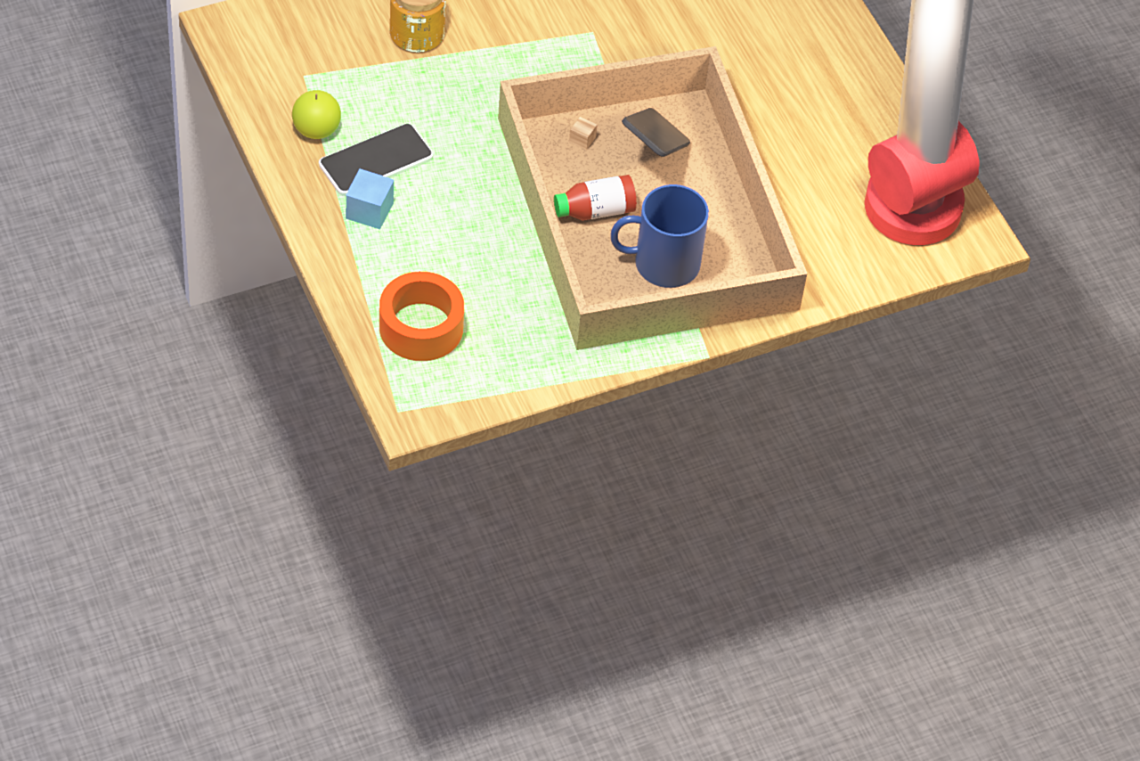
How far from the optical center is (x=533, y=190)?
3.903m

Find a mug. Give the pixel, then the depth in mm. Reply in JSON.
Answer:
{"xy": [668, 235], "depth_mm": 3800}

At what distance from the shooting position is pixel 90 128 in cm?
484.3

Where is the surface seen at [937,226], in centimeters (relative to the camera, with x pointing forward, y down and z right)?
(393.4, -20.1, 48.1)

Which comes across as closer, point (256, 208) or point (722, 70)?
point (722, 70)

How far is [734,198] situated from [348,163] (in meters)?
0.512

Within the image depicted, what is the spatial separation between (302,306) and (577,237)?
848 mm

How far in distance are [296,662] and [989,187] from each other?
142.6cm

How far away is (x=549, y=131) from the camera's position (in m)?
4.031

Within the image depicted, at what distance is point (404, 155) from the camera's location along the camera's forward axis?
13.067 feet

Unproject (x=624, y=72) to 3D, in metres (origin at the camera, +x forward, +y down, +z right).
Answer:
(4.019, -0.412, 0.073)

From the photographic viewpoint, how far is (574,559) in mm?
4409

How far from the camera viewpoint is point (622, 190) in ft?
12.846

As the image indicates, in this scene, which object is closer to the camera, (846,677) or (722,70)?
(722,70)

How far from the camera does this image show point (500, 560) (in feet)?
14.434

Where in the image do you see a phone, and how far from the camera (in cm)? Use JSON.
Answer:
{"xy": [655, 132], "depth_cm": 394.4}

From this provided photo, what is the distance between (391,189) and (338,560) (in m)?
0.706

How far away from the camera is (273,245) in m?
4.608

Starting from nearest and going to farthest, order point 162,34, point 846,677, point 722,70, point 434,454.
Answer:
point 434,454
point 722,70
point 846,677
point 162,34
